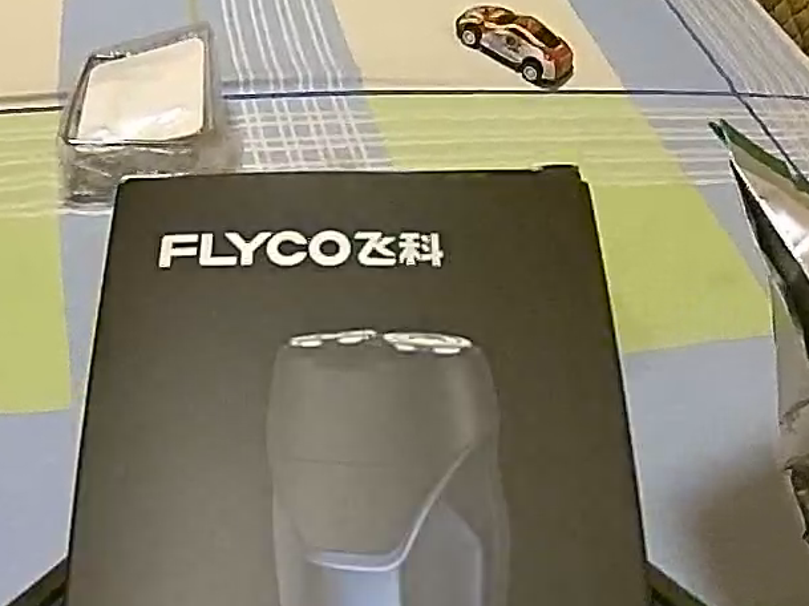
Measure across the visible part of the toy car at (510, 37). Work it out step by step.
True size ≈ 6.7 cm
Opposite edges: (463, 10), (572, 73)
Size in pixels = √((572 - 463)² + (73 - 10)²) = 126 px
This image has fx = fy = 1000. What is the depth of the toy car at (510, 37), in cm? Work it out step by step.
Depth = focal length × true size / size in pixels = 1000 × 6.7 / 126 = 53.2 cm
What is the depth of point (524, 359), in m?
0.134
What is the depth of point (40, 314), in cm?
35.0
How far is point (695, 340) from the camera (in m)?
0.394
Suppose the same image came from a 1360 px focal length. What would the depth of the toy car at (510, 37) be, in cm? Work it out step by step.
Depth = focal length × true size / size in pixels = 1360 × 6.7 / 126 = 72.3 cm
